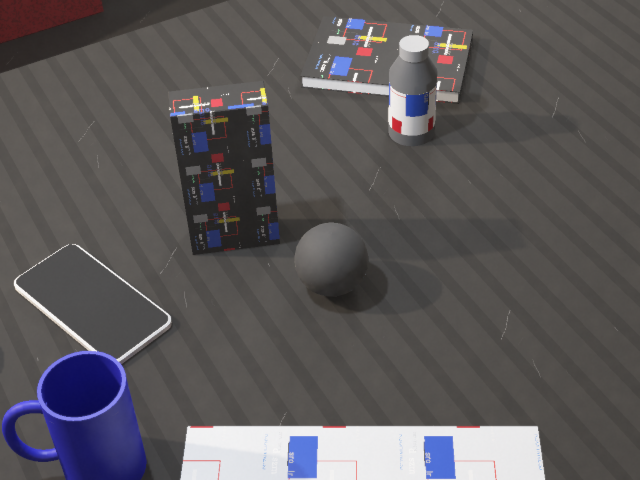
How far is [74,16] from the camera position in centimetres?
264.3

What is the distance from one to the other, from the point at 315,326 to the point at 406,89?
0.28 m

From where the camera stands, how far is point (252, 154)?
102.3 centimetres

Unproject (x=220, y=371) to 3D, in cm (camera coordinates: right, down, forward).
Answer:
(-8.9, 11.7, 99.5)

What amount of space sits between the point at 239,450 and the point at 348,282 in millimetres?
187

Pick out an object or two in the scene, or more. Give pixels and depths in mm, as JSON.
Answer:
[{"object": "book", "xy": [374, 50], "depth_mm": 1311}, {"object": "mug", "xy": [90, 437], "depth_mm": 843}]

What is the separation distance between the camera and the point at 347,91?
128.2 cm

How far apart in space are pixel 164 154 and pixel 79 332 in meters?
0.27

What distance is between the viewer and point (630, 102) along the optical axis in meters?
1.25

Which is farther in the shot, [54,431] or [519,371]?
[519,371]

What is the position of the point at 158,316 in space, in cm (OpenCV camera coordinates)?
(-15.0, 7.1, 103.3)

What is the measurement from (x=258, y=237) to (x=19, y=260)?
0.24 m

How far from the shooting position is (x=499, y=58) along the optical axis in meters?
1.32

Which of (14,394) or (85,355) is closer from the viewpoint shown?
(85,355)

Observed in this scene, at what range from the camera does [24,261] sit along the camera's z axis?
1.10m

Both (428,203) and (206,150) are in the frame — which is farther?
(428,203)

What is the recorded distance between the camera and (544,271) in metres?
1.07

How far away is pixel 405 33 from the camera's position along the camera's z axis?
133.4 centimetres
